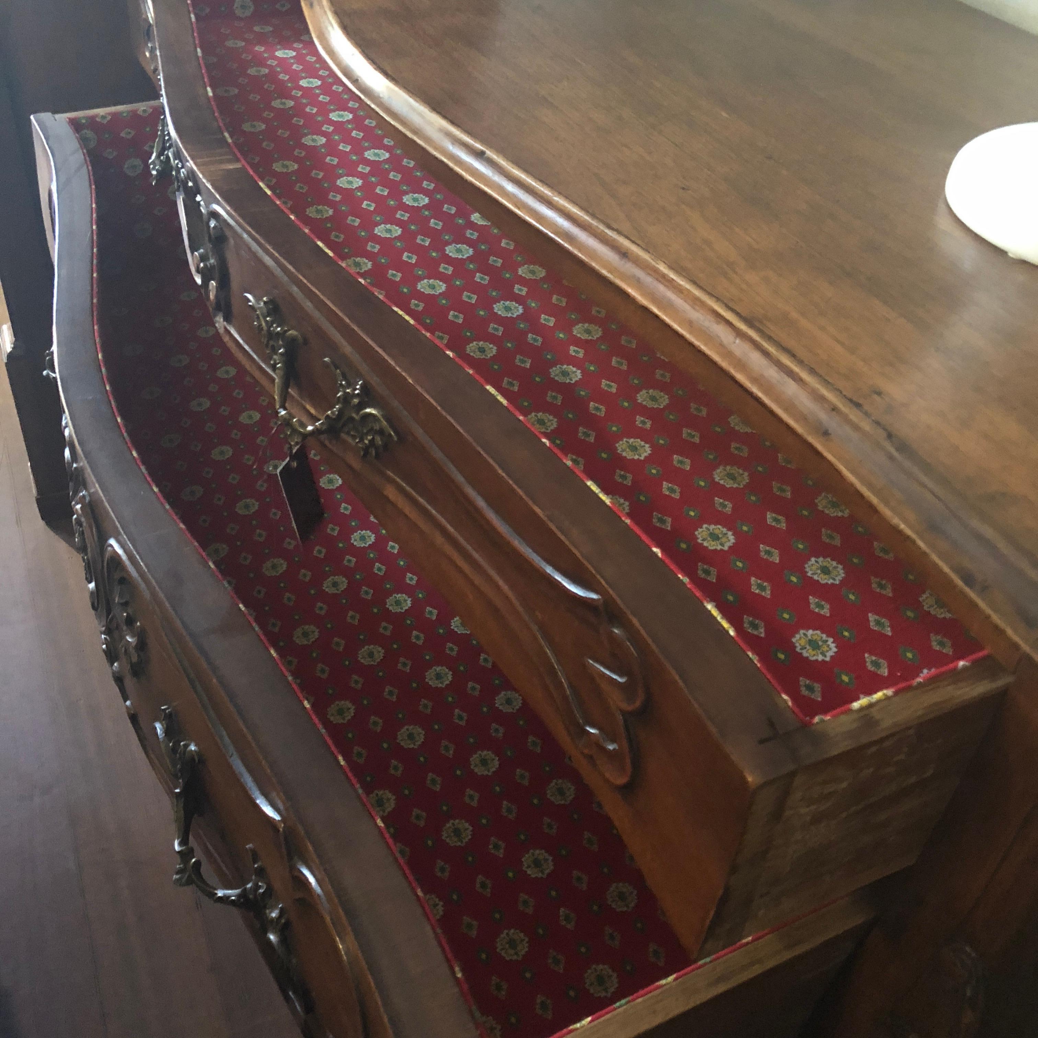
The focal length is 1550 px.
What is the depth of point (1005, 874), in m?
0.47
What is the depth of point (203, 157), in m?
0.63
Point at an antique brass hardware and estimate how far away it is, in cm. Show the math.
Position in the image: (226, 896)
Endpoints: (155, 725), (304, 1014)
Span in the image = √((304 − 155)² + (1014 − 725)²) = 325 px
True span ≈ 13.0 cm
Distance from the camera = focal length × true span / span in the image = 1550 × 13.0 / 325 = 62.0 cm
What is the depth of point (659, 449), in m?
0.49
